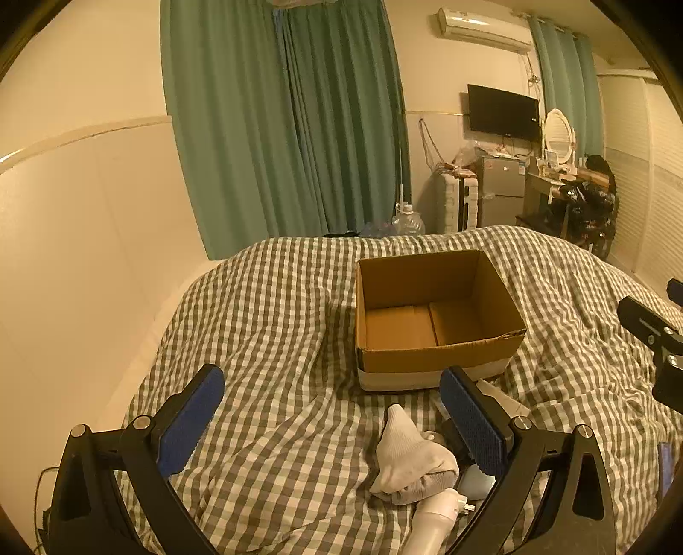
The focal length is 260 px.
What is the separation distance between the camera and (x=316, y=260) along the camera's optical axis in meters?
0.527

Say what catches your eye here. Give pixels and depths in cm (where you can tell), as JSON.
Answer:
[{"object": "pale sock", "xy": [410, 457], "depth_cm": 19.0}, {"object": "checked duvet", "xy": [265, 325], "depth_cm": 43.7}, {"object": "white plug", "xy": [436, 508]}]

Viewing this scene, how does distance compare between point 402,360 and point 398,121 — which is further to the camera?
point 398,121

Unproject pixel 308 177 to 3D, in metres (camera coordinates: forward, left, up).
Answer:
(2.186, 0.209, 1.024)

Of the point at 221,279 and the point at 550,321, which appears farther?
the point at 221,279

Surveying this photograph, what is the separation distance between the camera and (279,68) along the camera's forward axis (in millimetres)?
1579

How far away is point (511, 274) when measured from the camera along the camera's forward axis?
1.387 feet

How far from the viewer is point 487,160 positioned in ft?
4.978

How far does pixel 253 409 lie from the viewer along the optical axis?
26.6 cm

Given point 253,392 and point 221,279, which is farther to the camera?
point 221,279

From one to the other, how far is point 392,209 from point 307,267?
2.035 m

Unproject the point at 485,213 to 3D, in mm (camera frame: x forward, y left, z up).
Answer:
(1726, -1196, 609)

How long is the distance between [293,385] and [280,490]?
14.4 centimetres

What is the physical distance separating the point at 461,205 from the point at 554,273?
1550mm

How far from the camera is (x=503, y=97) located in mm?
1389

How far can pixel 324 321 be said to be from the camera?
429mm

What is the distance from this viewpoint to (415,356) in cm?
27.9

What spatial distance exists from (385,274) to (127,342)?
24.15 inches
